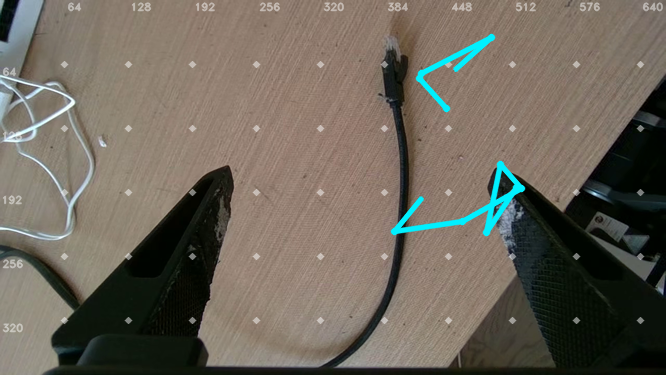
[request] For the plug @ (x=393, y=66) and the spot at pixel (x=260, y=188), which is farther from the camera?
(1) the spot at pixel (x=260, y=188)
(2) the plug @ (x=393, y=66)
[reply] (1)
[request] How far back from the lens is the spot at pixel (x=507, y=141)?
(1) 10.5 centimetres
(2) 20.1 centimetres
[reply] (2)
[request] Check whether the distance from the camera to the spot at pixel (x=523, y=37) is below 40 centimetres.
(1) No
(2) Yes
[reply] (2)
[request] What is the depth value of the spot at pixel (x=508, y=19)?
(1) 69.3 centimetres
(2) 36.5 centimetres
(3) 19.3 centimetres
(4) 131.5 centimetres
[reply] (3)
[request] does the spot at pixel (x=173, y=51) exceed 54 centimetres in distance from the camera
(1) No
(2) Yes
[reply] (1)
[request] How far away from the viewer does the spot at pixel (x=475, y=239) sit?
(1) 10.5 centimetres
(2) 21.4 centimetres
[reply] (2)
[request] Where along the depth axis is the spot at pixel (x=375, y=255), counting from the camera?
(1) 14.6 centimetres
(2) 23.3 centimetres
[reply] (2)
